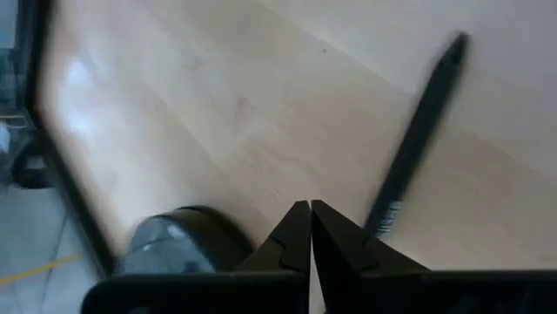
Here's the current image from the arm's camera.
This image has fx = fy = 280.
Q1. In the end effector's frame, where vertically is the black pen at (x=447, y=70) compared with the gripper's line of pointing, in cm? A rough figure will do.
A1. up: 5 centimetres

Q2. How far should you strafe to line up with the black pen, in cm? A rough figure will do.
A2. right: 5 centimetres

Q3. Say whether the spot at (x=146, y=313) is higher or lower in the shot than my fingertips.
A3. lower

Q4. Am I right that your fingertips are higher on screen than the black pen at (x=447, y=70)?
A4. no

